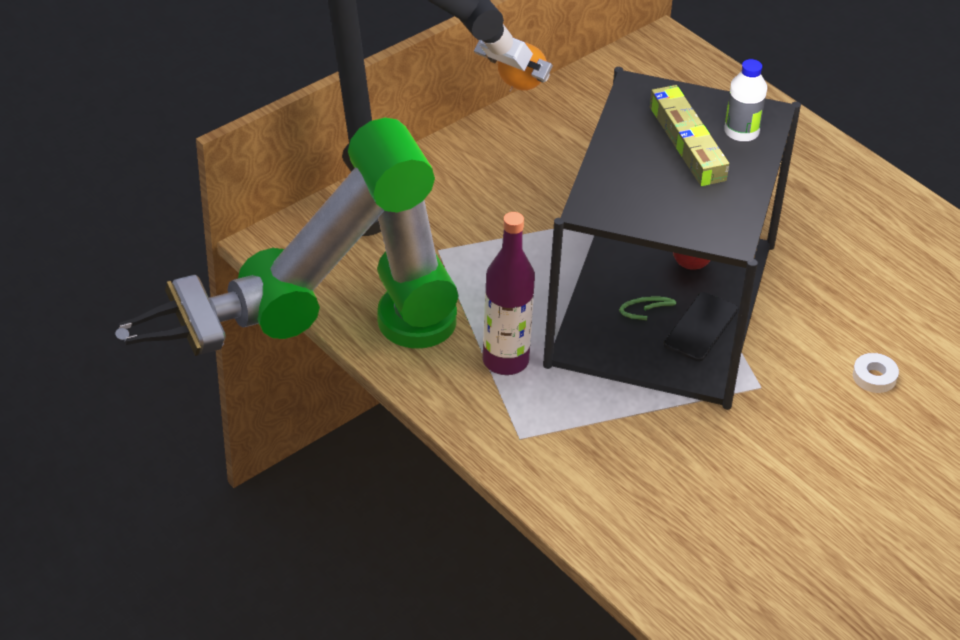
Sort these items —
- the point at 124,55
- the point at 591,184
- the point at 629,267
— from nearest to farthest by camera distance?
the point at 591,184, the point at 629,267, the point at 124,55

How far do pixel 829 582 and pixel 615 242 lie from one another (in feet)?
2.50

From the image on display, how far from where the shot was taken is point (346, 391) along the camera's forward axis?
3805mm

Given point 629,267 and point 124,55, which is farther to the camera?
point 124,55

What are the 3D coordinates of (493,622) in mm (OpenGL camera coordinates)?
(25, -553, -3525)

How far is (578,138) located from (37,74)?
1693 mm

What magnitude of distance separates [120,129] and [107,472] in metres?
1.06

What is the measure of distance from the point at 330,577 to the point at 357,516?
6.07 inches

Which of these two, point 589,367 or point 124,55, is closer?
point 589,367

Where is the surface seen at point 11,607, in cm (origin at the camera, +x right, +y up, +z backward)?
(-85.4, -52.4, -351.6)

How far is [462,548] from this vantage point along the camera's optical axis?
11.962ft

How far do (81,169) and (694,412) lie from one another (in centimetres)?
190.3

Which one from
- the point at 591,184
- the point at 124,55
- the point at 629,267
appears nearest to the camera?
the point at 591,184

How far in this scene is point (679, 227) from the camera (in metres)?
2.89

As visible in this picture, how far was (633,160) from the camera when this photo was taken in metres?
3.00

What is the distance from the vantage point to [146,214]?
4.29m

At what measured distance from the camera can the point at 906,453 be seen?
2998mm

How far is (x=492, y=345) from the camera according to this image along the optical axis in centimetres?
305.2

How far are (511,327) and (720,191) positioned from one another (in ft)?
1.27

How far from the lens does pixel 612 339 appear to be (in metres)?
3.13

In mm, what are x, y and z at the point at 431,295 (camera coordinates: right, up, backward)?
(-77, 39, -3062)

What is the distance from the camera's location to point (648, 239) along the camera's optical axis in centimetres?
286.5

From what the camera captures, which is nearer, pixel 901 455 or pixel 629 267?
pixel 901 455
